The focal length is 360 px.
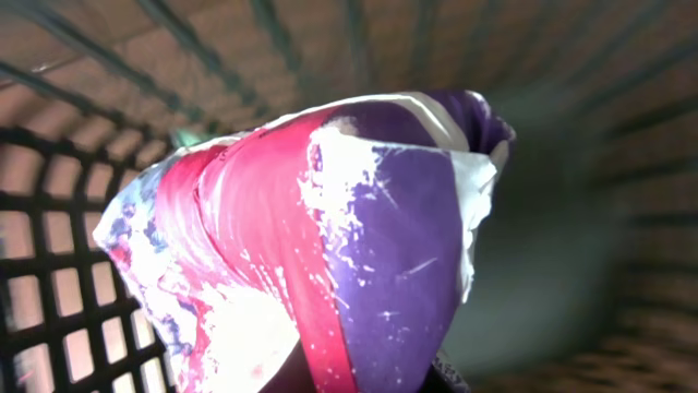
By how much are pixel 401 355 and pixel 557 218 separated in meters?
0.320

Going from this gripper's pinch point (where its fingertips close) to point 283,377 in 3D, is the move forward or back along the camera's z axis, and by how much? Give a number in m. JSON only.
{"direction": "back", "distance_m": 0.036}

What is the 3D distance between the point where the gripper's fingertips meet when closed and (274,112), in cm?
18.5

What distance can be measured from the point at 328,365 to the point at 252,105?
202 millimetres

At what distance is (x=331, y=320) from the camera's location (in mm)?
64

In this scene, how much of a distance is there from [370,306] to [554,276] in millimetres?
330

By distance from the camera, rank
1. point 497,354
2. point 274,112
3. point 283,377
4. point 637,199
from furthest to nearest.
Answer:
point 497,354 > point 637,199 > point 274,112 > point 283,377

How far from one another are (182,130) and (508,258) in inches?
11.87

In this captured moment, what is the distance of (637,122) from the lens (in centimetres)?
24.6

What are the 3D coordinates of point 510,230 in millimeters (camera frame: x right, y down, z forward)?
(153, 33, 338)

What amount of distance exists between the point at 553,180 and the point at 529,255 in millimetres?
74

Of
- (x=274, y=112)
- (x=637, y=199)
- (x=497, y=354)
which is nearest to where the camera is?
(x=274, y=112)

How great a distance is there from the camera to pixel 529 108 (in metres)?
0.307

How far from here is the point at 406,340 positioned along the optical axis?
63 millimetres

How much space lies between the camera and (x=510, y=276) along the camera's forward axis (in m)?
0.335

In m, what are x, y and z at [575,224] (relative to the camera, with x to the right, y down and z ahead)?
(0.205, 0.025, 0.321)

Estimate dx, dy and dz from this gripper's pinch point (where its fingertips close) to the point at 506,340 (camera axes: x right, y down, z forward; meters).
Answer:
(0.145, 0.099, 0.231)

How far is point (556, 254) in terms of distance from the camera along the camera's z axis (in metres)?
0.329

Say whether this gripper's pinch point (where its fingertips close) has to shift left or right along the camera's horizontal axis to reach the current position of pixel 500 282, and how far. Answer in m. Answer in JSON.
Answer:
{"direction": "right", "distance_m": 0.143}

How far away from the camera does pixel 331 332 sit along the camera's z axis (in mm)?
64

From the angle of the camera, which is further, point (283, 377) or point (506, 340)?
point (506, 340)

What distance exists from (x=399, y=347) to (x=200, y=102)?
0.670ft

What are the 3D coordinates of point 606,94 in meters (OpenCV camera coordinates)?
(0.189, -0.075, 0.259)

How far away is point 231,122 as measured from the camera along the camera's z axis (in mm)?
247

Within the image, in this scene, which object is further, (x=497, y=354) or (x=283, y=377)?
(x=497, y=354)

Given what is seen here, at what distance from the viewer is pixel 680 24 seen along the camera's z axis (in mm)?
200

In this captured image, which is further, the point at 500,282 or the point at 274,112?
the point at 500,282
